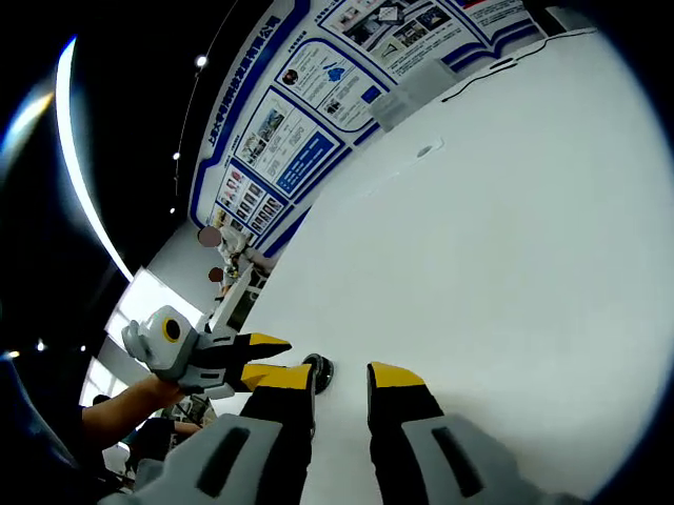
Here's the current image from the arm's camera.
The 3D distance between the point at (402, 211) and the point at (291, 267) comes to 41.0 cm.
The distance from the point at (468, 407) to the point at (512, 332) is 5.2 cm.
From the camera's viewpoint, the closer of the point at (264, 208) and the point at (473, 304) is the point at (473, 304).
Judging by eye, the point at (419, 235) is 24.7 cm from the camera.
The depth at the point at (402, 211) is 31.5 cm.
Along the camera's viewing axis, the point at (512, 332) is 10.1 cm out.
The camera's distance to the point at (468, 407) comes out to 9.4 cm.
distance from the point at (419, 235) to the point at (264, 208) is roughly 324.5 cm
